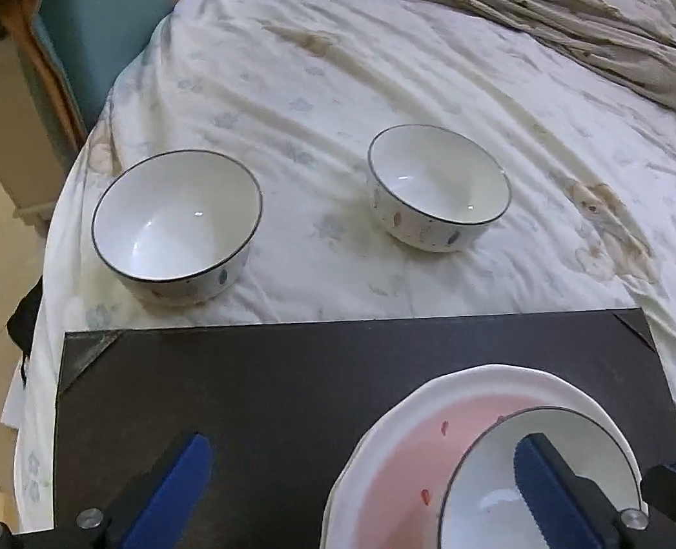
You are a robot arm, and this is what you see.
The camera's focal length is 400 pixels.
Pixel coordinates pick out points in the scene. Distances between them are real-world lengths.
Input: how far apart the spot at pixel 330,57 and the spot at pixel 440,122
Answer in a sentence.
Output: Between the spot at pixel 330,57 and the spot at pixel 440,122, the distance is 6.4 inches.
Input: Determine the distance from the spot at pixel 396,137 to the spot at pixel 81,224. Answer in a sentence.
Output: A string stretched from the spot at pixel 396,137 to the spot at pixel 81,224 would measure 10.4 inches.
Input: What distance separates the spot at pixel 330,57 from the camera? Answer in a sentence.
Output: The spot at pixel 330,57 is at a depth of 17.2 inches.
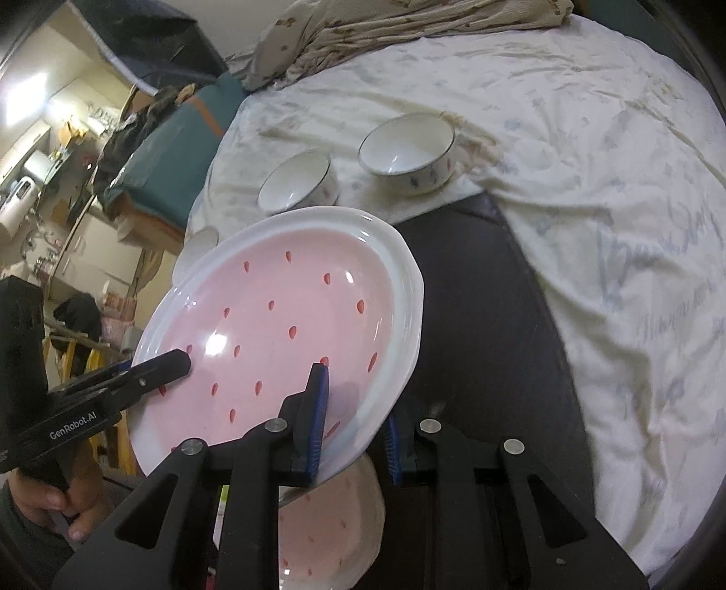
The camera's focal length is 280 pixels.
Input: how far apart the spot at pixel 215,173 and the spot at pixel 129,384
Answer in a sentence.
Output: Between the spot at pixel 215,173 and the spot at pixel 129,384, the distance is 23.3 inches.
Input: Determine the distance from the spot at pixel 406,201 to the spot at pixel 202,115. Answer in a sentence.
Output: A string stretched from the spot at pixel 406,201 to the spot at pixel 202,115 would measure 30.4 inches.
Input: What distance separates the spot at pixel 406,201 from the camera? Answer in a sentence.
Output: The spot at pixel 406,201 is at a depth of 11.6 inches.
